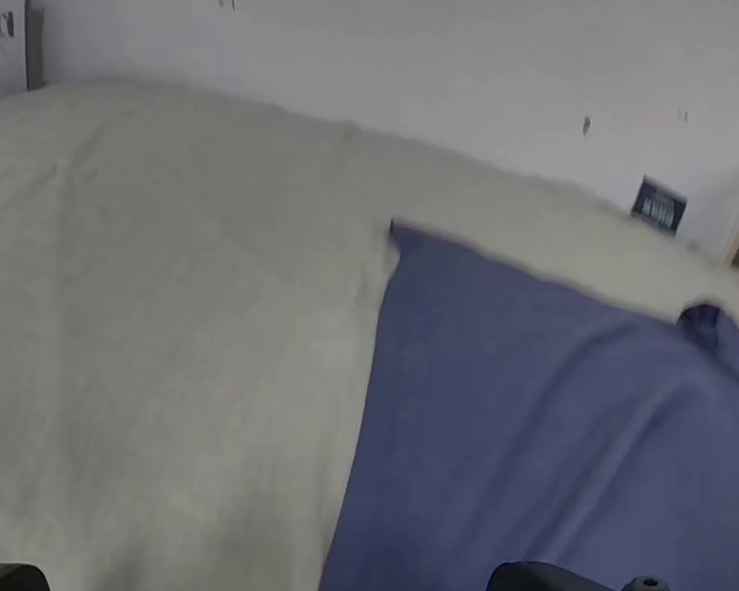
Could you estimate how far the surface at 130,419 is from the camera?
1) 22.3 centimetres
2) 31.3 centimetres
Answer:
1)
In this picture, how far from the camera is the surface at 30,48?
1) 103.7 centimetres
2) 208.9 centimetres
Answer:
1)
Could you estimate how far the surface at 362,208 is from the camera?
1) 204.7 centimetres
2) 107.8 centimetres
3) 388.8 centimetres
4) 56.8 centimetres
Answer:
4)
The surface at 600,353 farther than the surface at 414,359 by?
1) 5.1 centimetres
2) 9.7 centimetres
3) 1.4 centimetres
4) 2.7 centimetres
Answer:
2)
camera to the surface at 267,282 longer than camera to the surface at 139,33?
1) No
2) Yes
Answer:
1)
